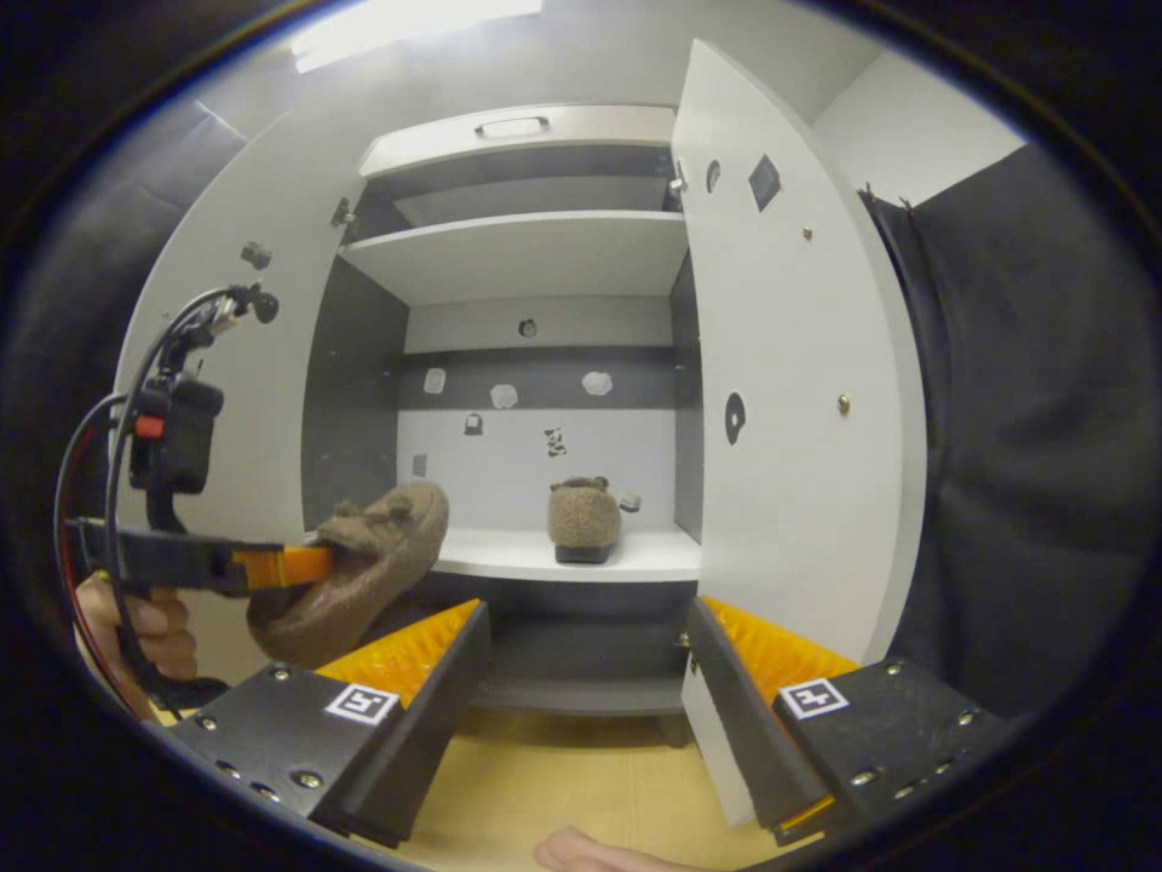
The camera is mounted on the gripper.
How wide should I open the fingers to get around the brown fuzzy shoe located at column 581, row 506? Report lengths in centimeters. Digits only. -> 7.5
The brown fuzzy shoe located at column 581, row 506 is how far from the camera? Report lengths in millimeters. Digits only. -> 386
